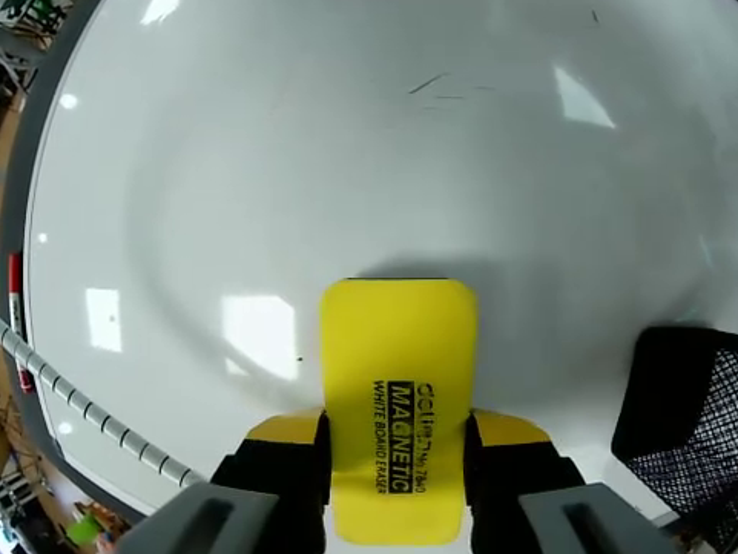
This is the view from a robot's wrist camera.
Tell me how far into the scene the eraser at <398, 375> sits, measured from the camera. Measure in millimeters.
=> 95
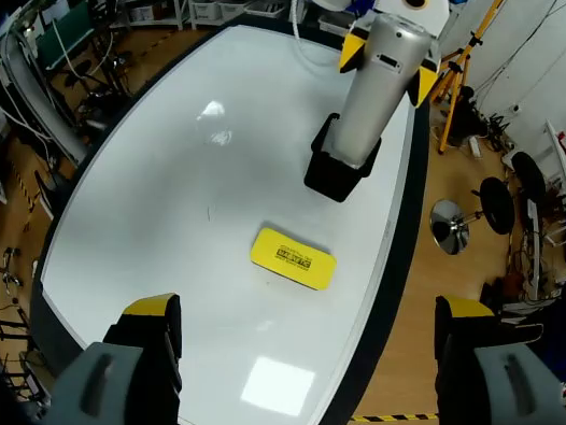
Tell me how far into the scene pixel <276, 157> sits, measured from the camera. Measure in millimeters.
=> 367
